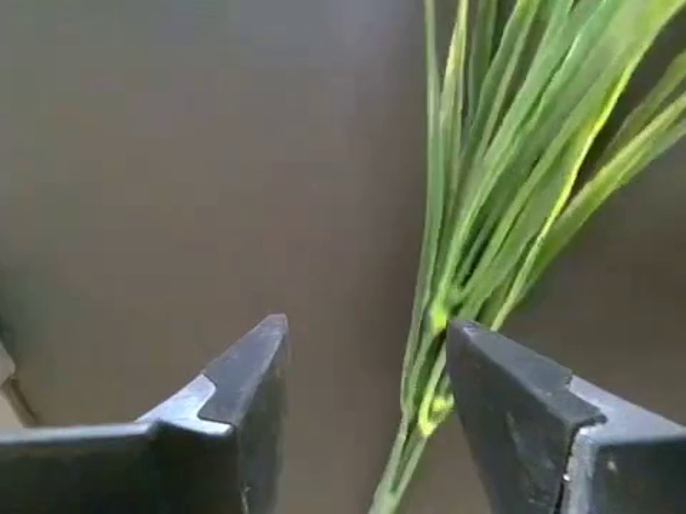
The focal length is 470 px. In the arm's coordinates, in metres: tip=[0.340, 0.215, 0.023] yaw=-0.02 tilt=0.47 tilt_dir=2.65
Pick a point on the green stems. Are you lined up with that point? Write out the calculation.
Green stems: pixel (435, 329)
Spot straight below the gripper: (412, 312)
Offset right in the picture: about 0.010 m
Offset up in the picture: about 0.001 m
Picture right, in the arm's axes = (cos(yaw), sin(yaw)) = (cos(-0.02), sin(-0.02)) = (1.000, -0.020)
Picture up, in the arm's axes = (-sin(yaw), cos(yaw)) = (0.020, 1.000)
Move = offset right * picture right + offset up * picture up = 0.010 * (1.000, -0.020) + 0.001 * (0.020, 1.000) = (0.010, 0.001) m
Target = tip + move = (0.340, 0.215) + (0.010, 0.001) = (0.350, 0.216) m
Distance to move = sqrt(0.010^2 + 0.001^2) = 0.010 m
Lined up (within 0.02 m)? 0.010 < 0.02, so yes
